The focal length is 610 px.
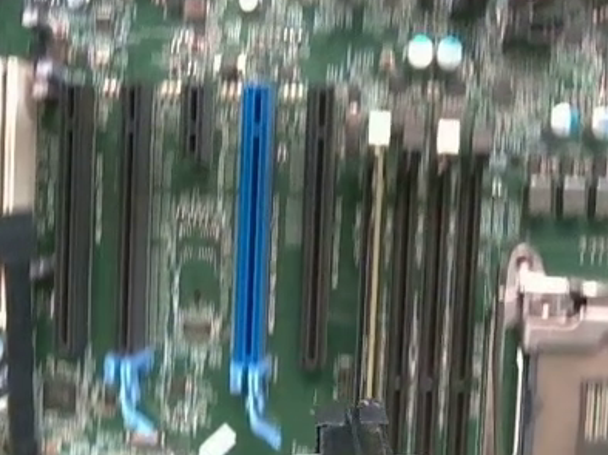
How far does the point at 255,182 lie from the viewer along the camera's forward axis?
196 mm

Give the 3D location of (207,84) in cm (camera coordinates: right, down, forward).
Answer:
(-3.1, -4.7, 19.8)

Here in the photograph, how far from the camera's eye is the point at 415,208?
0.20 metres

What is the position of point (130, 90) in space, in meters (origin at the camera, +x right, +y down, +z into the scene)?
(-0.056, -0.044, 0.195)

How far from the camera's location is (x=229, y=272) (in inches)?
8.05

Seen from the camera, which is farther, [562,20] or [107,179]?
[107,179]

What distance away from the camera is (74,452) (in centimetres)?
21.3

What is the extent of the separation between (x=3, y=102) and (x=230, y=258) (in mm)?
88

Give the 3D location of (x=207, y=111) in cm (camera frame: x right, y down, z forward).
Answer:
(-3.1, -3.8, 19.8)

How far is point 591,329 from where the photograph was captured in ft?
0.63

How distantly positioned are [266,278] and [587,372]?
10.7 centimetres

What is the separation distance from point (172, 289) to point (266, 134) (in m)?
0.06

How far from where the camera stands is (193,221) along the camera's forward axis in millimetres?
204

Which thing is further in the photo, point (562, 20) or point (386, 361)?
point (386, 361)

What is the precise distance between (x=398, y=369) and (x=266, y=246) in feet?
0.19

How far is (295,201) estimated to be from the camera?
0.660 feet

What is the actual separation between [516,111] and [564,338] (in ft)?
0.24

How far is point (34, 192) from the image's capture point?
20.6 cm

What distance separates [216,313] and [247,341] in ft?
0.05

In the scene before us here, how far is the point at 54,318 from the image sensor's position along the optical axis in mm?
206
